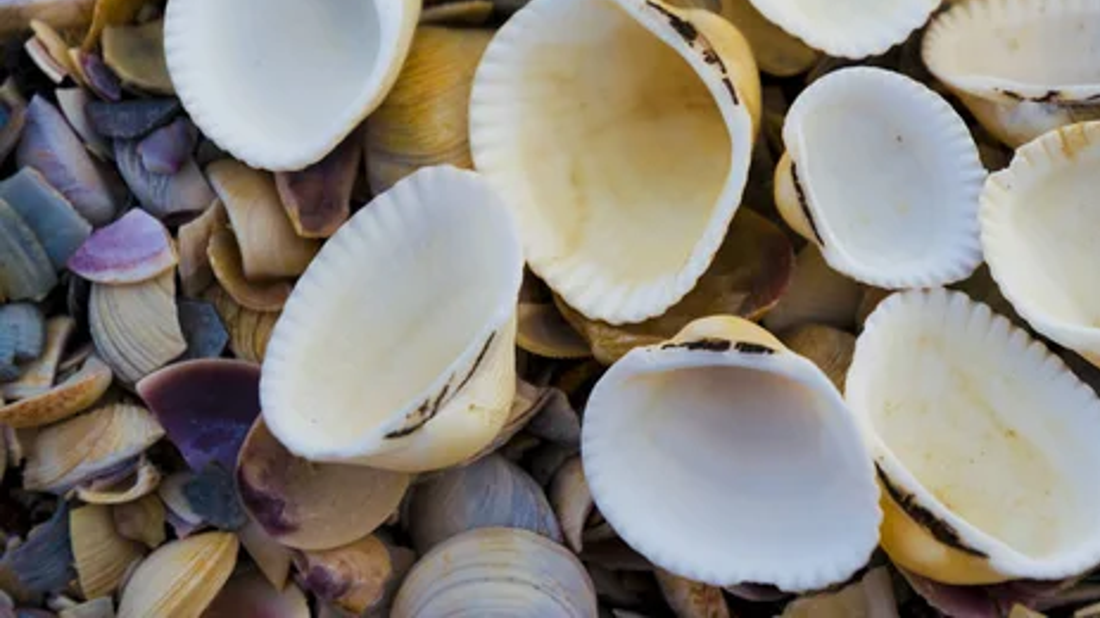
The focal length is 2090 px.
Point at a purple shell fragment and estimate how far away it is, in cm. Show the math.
Position in the image: (205, 407)
Edges: (150, 374), (245, 436)
Size in the image = √((245 − 150)² + (436 − 374)²) = 113 px
Real size ≈ 1.1 cm
Distance from the camera = focal length × real size ÷ size in the image = 2090 × 1.1 ÷ 113 = 20.3 cm
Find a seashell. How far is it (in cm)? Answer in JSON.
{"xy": [626, 158], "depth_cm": 22.3}
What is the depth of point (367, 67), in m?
0.218
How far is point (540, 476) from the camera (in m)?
0.215
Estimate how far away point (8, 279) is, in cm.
21.4
